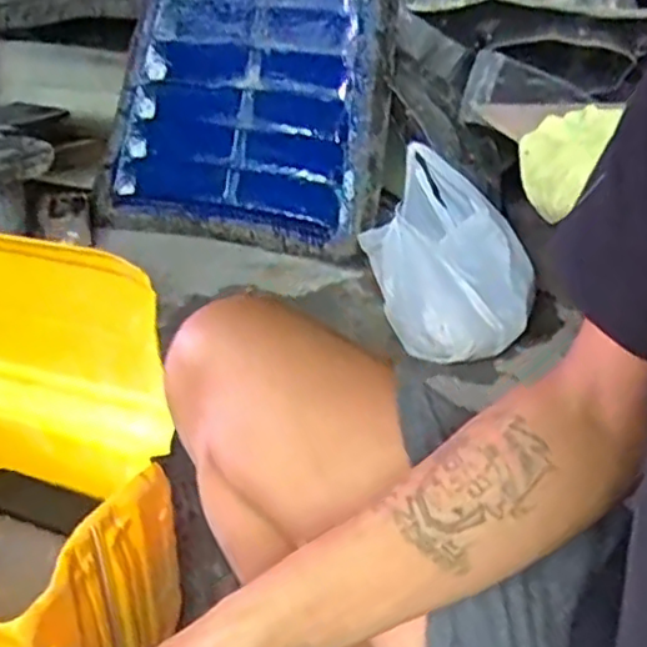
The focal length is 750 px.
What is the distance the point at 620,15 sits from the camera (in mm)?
1422

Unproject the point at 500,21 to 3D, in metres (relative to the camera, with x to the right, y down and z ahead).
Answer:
(0.337, -0.574, 1.420)

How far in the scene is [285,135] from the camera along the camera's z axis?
64.30 inches

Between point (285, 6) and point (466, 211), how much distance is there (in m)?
0.629

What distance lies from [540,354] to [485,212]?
0.275m

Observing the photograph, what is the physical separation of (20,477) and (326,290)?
2.684 ft

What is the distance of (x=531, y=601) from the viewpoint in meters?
0.433

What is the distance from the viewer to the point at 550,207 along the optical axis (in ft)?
3.276

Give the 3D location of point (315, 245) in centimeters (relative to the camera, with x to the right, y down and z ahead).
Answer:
(-1.7, -16.8, 162.2)

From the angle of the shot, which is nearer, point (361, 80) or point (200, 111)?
point (361, 80)

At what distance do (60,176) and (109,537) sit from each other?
148.1cm

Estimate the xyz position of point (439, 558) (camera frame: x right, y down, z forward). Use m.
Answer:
(0.060, 0.122, 0.393)

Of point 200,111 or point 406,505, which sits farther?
point 200,111

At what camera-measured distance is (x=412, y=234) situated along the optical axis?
1.384 meters

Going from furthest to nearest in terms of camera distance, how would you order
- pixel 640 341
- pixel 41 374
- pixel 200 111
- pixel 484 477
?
pixel 200 111 > pixel 41 374 > pixel 484 477 > pixel 640 341

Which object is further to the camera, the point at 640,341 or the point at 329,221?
the point at 329,221

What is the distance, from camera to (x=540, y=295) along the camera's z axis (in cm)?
141.2

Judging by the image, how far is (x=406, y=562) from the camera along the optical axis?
0.392 m

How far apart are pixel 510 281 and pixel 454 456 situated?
0.955 meters

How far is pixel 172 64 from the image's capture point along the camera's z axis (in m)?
1.722

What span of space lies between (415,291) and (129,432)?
2.229ft

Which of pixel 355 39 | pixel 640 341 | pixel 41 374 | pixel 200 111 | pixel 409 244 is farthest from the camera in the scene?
pixel 200 111

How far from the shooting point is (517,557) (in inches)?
15.75
